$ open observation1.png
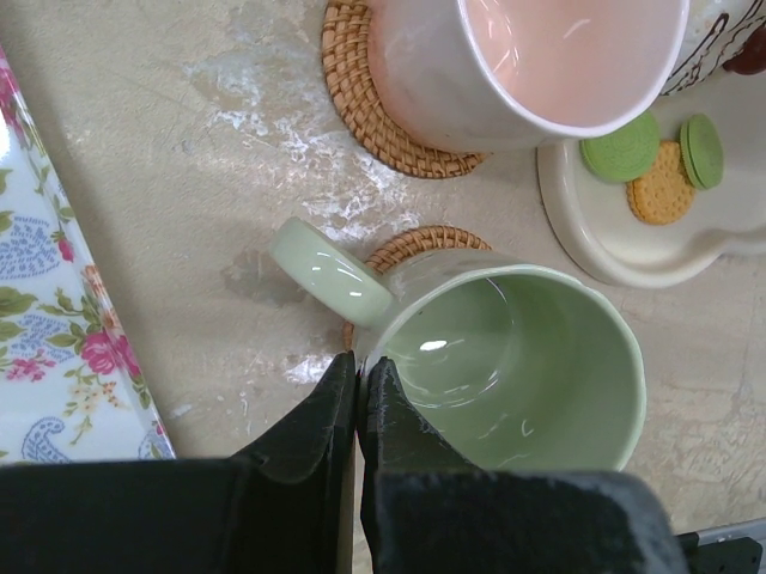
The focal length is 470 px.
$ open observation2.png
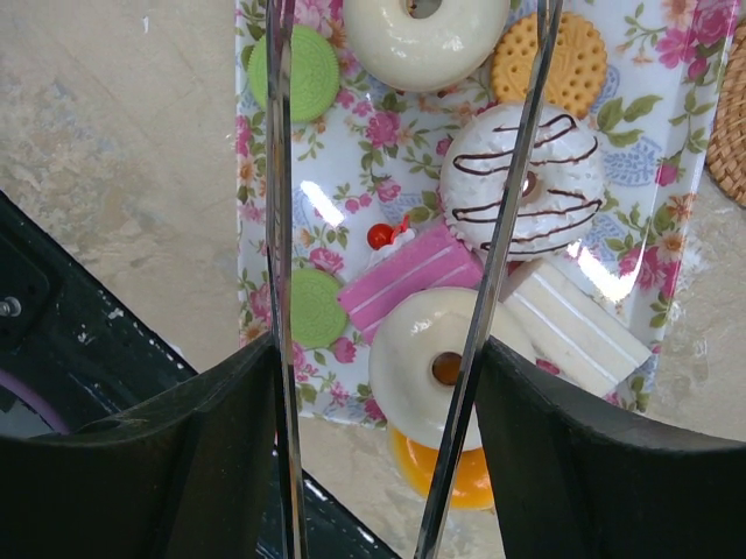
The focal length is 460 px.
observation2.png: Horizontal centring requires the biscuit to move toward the left.
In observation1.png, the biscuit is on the right.
